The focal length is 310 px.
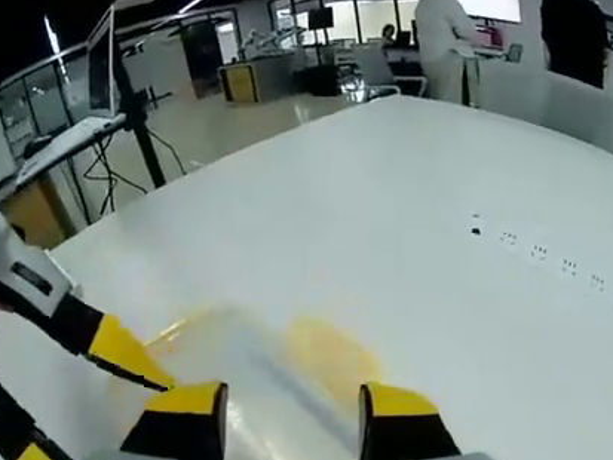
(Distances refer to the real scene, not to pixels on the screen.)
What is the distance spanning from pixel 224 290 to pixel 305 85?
179.72 inches

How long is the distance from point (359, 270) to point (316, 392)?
5.25 inches

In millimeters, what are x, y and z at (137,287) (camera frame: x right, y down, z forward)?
(-194, 66, 316)

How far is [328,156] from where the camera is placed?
555 mm

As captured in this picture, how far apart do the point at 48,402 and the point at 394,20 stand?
500.9 centimetres

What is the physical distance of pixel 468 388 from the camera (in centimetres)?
18.4

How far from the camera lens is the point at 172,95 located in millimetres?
5056

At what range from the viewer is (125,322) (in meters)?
0.272

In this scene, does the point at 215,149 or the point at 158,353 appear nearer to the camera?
the point at 158,353

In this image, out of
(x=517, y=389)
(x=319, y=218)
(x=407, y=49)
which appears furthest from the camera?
(x=407, y=49)

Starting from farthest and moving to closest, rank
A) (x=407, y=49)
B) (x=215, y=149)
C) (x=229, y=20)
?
1. (x=229, y=20)
2. (x=407, y=49)
3. (x=215, y=149)

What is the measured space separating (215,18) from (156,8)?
3.788 feet

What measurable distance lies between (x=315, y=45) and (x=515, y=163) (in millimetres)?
4554

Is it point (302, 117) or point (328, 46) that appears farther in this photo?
point (328, 46)

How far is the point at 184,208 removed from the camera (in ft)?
1.514

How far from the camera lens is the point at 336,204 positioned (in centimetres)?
41.1

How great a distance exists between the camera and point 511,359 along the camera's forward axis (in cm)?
19.3

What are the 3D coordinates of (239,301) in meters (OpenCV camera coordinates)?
(-0.063, 0.069, 0.286)

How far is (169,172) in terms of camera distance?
2430mm

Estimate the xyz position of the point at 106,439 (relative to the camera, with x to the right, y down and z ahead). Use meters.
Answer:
(-0.155, 0.166, 0.165)

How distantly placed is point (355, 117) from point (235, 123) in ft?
9.594

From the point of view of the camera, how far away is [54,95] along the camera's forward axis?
360.1cm

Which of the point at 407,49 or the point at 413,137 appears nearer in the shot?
the point at 413,137
